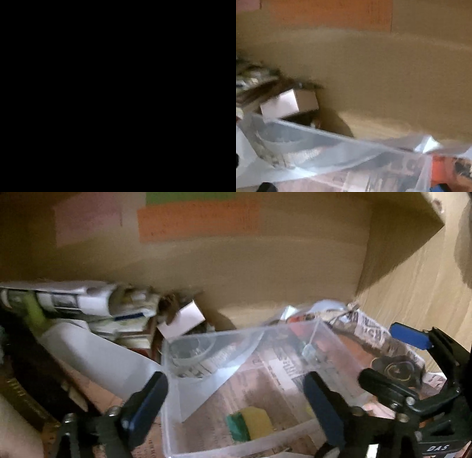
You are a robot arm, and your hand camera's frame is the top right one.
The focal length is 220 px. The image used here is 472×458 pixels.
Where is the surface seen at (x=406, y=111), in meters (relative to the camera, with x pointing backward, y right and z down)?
(-0.336, 0.084, 0.024)

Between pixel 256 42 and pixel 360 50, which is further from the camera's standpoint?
pixel 256 42

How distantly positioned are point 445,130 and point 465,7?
19.3cm

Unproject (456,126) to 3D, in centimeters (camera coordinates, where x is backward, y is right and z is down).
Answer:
(-31.5, 16.4, 4.5)

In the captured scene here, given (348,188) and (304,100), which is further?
(304,100)

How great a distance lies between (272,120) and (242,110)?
64 mm

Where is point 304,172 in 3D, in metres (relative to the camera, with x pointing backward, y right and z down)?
(-0.289, -0.072, 0.107)

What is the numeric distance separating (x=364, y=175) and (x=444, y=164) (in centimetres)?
14.6

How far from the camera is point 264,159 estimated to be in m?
0.30

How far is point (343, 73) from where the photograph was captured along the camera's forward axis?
1.143ft

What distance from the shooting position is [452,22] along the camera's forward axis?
0.27m

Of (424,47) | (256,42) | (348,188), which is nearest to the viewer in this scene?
(348,188)

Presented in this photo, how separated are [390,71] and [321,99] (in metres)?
0.13

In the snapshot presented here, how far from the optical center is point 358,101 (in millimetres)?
357

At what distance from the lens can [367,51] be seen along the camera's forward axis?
1.058ft

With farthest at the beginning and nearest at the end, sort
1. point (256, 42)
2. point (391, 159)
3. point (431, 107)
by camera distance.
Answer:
point (256, 42) → point (431, 107) → point (391, 159)

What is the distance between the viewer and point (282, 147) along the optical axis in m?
0.31

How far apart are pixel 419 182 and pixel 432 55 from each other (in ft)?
0.57

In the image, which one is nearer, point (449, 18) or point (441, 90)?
point (449, 18)

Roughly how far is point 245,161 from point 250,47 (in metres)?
0.22

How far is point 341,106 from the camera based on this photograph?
0.37 meters

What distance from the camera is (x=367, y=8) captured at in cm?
29.8

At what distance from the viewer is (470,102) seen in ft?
0.96
